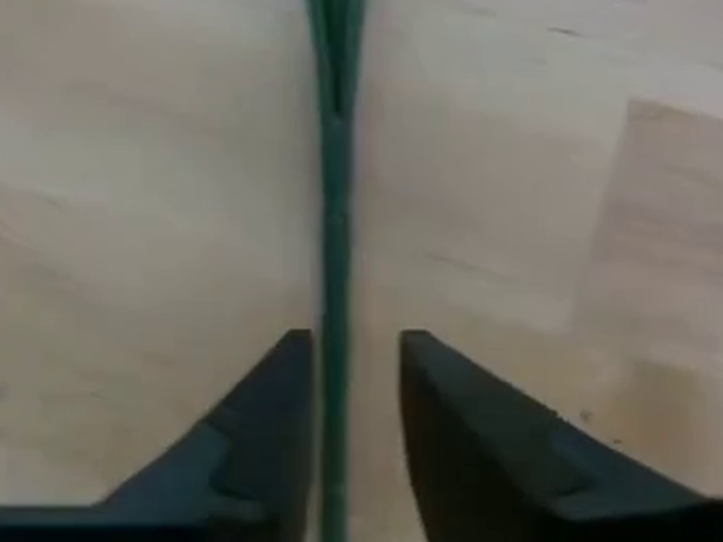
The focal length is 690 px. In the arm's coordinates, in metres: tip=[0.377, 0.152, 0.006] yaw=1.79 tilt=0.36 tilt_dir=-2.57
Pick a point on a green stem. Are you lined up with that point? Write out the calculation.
Green stem: pixel (336, 192)
Where the gripper would land: (375, 348)
Gap right in the image ≈ -0.007 m
Gap up in the image ≈ 0.027 m
Image right, in the arm's axes = (cos(yaw), sin(yaw)) = (cos(1.79), sin(1.79)) = (-0.217, 0.976)
Image up, in the arm's axes = (-sin(yaw), cos(yaw)) = (-0.976, -0.217)
Move = gap right × image right + gap up × image up = -0.007 × (-0.217, 0.976) + 0.027 × (-0.976, -0.217) = (-0.025, -0.013) m
New position = tip + move = (0.377, 0.152) + (-0.025, -0.013) = (0.352, 0.139) m
Length of the move = √((-0.025)² + (-0.013)²) = 0.028 m
Lined up (within 0.02 m)? 0.028 ≥ 0.02, so no
